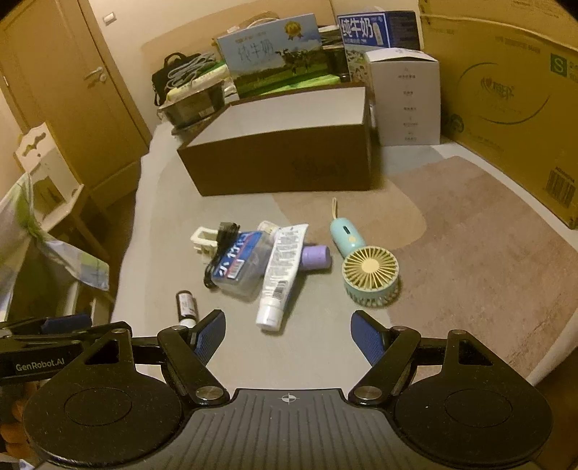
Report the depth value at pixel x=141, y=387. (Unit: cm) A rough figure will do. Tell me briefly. The range from the camera to pixel x=141, y=387 is 5 centimetres.
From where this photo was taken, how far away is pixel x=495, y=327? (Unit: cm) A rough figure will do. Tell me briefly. Pixel x=495, y=327 has a depth from the camera of 22 centimetres.
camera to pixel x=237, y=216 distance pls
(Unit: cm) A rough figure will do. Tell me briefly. The distance from the camera to pixel x=237, y=216 is 46 centimetres.
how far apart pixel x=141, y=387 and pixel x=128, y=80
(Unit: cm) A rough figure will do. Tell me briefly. From pixel x=141, y=387 to pixel x=128, y=80 it is 202 centimetres.
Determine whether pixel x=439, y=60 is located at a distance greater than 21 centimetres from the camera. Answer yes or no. Yes
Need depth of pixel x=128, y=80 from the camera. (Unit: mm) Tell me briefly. The estimated depth of pixel x=128, y=80 from the camera is 1313 millimetres.
